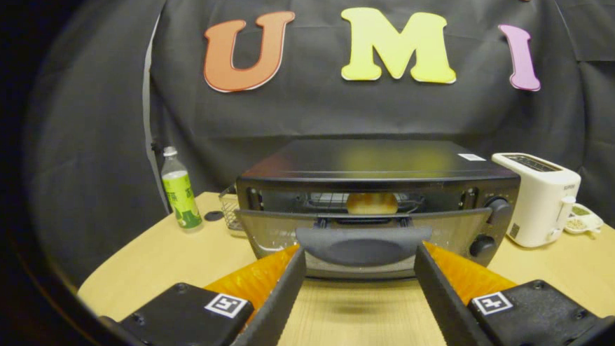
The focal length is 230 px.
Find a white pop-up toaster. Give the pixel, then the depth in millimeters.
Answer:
(539, 198), 219 millimeters

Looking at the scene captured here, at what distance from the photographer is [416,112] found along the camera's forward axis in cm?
55.0

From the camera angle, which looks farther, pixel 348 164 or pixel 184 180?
pixel 184 180

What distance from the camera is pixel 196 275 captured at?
32.4 cm

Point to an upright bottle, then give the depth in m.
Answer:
(180, 189), 0.416 m

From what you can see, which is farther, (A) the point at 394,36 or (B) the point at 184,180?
(A) the point at 394,36

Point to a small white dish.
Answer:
[583, 220]

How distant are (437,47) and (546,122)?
1.756 feet

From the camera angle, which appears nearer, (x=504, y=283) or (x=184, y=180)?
(x=504, y=283)

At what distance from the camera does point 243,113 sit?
63.3cm

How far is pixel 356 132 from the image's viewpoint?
589 mm

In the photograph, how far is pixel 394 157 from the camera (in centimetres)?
28.0

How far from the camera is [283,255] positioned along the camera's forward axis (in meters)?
0.140

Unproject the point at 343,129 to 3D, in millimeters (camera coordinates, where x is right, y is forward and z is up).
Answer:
(93, 595, 134)

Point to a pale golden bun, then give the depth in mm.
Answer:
[372, 203], 223 mm

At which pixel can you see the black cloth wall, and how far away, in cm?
[354,114], 58.4 cm

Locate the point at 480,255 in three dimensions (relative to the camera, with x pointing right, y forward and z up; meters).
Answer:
(0.206, 0.208, -0.125)

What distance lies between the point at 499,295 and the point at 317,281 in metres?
0.292

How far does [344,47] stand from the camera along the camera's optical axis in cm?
55.7

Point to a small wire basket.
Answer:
(228, 209)

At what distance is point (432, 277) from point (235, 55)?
2.481 feet

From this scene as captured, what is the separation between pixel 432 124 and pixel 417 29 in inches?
14.20

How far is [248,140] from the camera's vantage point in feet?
2.119
